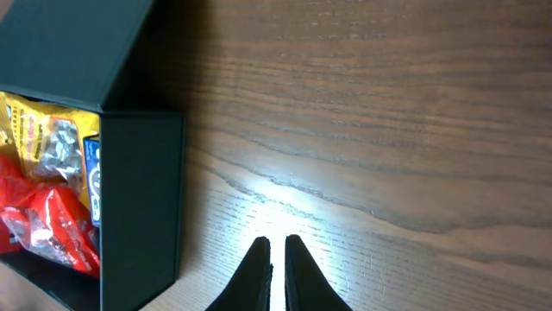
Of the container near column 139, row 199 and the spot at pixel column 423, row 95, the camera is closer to the spot at pixel column 423, row 95.
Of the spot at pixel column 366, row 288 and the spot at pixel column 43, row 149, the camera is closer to the spot at pixel column 366, row 288.
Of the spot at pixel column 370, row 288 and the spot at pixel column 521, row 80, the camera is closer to the spot at pixel column 521, row 80.
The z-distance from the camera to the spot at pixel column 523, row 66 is 15.0 centimeters.
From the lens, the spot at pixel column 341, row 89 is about 19.3 centimeters away.
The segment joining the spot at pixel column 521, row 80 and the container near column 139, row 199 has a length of 27.0 centimeters.
